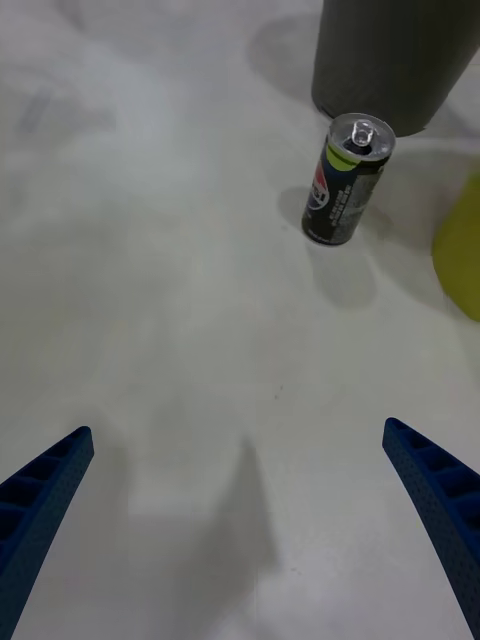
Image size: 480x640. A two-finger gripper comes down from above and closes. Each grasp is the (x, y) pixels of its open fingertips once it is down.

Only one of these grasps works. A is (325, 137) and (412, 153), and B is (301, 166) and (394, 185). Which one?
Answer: B

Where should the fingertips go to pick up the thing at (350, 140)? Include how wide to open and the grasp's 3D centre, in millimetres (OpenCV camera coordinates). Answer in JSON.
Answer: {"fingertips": [[307, 150], [391, 182]], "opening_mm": 73, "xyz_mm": [92, -128, 317]}

